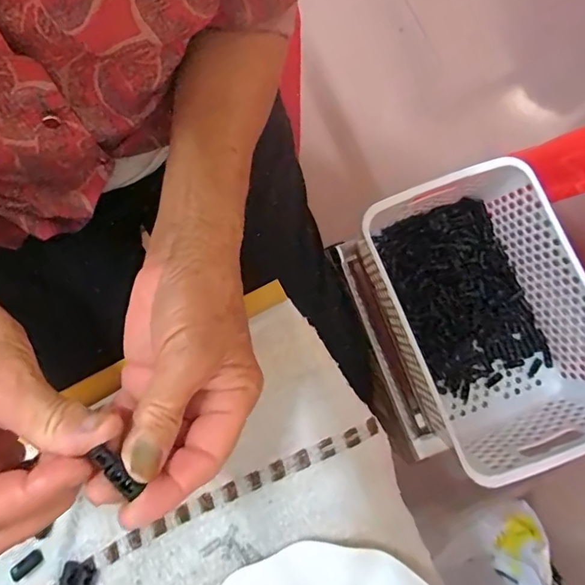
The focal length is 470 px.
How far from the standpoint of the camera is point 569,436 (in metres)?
0.561

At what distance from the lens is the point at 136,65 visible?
0.942 feet

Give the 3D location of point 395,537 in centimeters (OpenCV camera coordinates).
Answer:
(6.4, 15.4, 33.5)

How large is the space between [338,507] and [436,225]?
0.412 metres

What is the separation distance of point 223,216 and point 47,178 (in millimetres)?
169

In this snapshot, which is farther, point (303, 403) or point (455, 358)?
point (455, 358)

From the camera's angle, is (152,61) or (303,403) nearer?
(152,61)

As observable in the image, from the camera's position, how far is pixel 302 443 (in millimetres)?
332

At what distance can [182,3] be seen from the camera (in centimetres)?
23.7

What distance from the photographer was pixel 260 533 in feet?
1.072

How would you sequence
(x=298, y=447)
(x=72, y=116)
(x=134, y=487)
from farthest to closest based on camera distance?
1. (x=298, y=447)
2. (x=72, y=116)
3. (x=134, y=487)

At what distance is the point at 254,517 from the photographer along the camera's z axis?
12.85 inches

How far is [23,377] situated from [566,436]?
554 millimetres

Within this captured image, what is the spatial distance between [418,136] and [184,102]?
66.8cm

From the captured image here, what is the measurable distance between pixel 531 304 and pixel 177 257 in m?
0.529

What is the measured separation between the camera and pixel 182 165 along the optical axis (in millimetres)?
287

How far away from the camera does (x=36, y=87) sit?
0.829ft

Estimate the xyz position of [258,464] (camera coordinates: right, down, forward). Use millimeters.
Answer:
(-25, 112, 330)

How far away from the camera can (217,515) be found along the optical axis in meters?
0.326

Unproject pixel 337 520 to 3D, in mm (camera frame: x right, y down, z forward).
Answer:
(26, 144, 330)

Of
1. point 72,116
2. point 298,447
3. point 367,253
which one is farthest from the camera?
point 367,253

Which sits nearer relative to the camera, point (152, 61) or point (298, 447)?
point (152, 61)

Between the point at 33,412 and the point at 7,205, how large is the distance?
0.225 m
